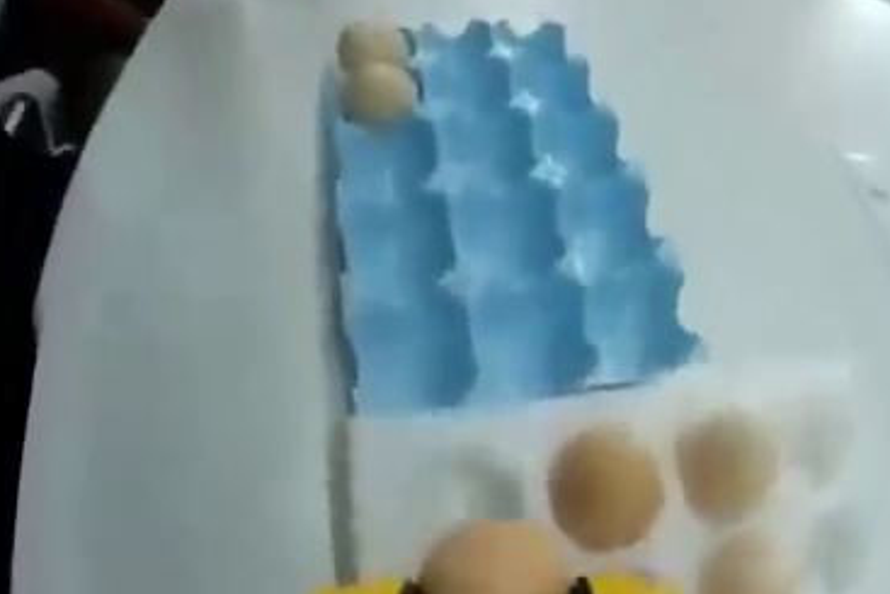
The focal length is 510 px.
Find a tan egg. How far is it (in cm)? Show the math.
Position in the image: (605, 483)
Endpoints: (552, 498), (659, 476)
Size in the image = √((659 - 552)² + (498 - 476)²) = 109 px
Actual size ≈ 3.8 cm
Depth = focal length · actual size / size in the image = 510 · 3.8 / 109 = 17.8 cm
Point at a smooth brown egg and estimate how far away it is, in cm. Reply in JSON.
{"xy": [728, 459], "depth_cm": 16.9}
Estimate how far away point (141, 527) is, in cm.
17.5
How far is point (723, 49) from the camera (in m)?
0.35
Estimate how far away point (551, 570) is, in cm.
10.6
